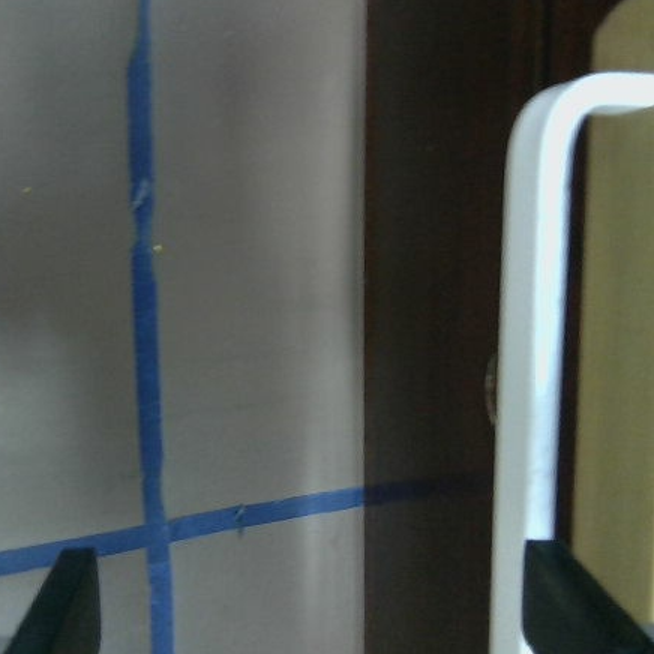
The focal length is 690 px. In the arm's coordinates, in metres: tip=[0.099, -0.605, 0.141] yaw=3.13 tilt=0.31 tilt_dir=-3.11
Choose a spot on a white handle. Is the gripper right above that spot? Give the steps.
White handle: pixel (549, 120)
Going straight down, the gripper lands at: (176, 414)
Offset right in the picture ~ 0.068 m
Offset up in the picture ~ 0.103 m
Picture right, in the arm's axes = (cos(yaw), sin(yaw)) = (cos(3.13), sin(3.13)) = (-1.000, 0.012)
Picture up, in the arm's axes = (-sin(yaw), cos(yaw)) = (-0.012, -1.000)
Move = offset right * picture right + offset up * picture up = 0.068 * (-1.000, 0.012) + 0.103 * (-0.012, -1.000) = (-0.069, -0.102) m
New position = tip + move = (0.099, -0.605) + (-0.069, -0.102) = (0.030, -0.707) m
Distance to move = sqrt((-0.069)**2 + (-0.102)**2) = 0.123 m
Lined up (within 0.02 m)? 0.123 >= 0.02, so no
